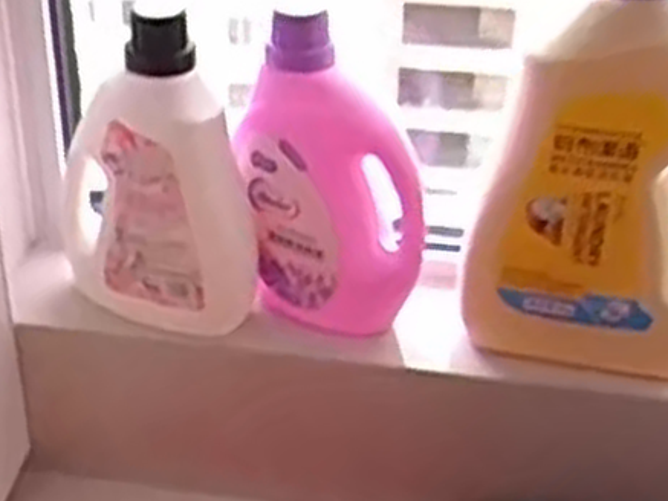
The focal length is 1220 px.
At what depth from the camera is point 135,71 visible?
3.276 ft

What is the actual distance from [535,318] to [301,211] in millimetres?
222

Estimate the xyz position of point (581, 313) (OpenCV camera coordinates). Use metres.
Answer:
(0.209, 0.054, 1.057)

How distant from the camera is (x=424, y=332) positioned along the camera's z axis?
1.153 metres

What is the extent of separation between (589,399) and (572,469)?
132 millimetres

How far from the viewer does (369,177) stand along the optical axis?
1067 millimetres

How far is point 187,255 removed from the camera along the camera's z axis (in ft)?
3.463

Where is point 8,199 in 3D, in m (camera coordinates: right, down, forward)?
(-0.325, -0.052, 1.196)

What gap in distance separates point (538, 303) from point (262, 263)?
249 mm

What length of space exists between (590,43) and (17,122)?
1.742 feet

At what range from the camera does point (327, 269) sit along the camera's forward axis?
1.086 meters

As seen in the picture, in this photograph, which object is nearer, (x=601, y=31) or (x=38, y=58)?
(x=601, y=31)

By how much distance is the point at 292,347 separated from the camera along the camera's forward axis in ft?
3.764

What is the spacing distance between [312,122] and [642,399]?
0.378m

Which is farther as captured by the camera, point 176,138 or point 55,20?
point 55,20

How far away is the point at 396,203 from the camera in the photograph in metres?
1.084

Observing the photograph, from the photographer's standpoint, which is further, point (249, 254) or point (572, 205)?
point (249, 254)

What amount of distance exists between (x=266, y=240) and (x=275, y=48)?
0.584ft

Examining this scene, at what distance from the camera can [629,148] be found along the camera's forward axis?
967mm

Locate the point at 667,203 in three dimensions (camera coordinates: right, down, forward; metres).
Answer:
(0.266, -0.037, 1.009)

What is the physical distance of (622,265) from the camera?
102.6cm
